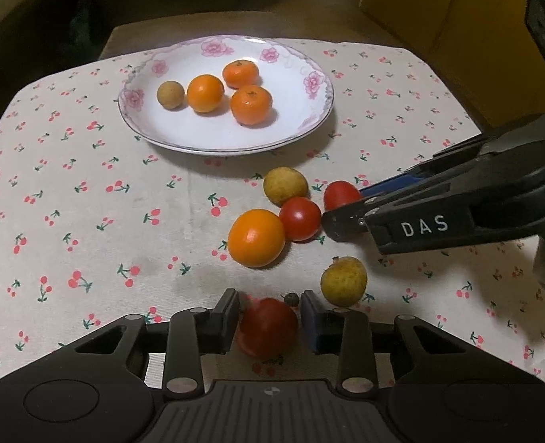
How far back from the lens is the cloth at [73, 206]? 19.3cm
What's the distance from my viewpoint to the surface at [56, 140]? 22.6cm
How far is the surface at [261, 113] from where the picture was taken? 23.2cm
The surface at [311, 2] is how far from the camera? 116.1cm
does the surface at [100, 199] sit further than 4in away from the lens yes
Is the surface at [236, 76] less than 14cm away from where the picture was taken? no
